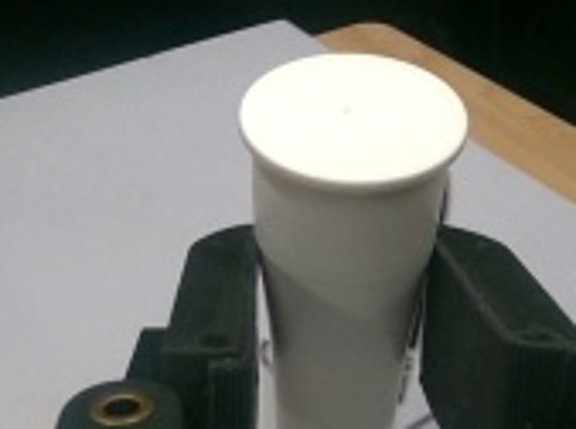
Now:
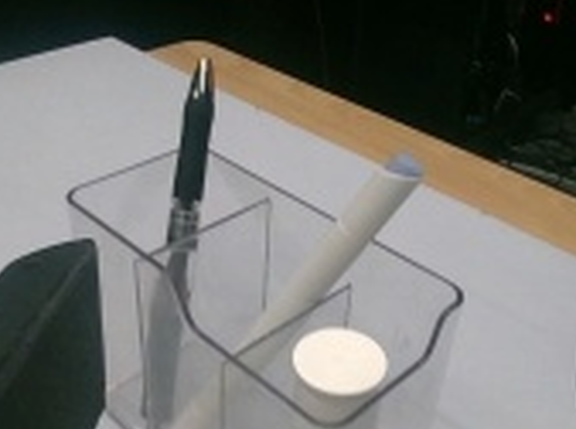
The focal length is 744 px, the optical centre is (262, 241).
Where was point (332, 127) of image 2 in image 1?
[531, 148]
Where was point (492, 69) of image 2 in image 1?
out of view
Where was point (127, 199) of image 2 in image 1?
hidden
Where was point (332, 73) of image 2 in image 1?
[503, 31]
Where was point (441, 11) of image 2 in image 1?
out of view
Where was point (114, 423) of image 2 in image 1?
out of view
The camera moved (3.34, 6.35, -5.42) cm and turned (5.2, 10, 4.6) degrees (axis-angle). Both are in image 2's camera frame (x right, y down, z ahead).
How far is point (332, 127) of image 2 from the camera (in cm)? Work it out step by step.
Same point in image 1: (531, 148)
Lens distortion: small
Corrected for the turn = (531, 148) rotated by (-5.2, -10, -4.6) degrees = (385, 204)
Parallax in y = 204 − 127 = 77 px
Pixels from centre = 204 − 241 = -37 px
Depth = (focal length × move down − pixels from centre × move ahead) ÷ parallax = (744 × 6.35 − (-37) × (-5.42)) ÷ 77 = (4724.4 − 200.54) ÷ 77 = 4523.86 ÷ 77 = 58.8 cm
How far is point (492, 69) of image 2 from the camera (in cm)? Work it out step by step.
Same point in image 1: out of view, so can't triangulate
Depth by eye ≈ 193.2 cm
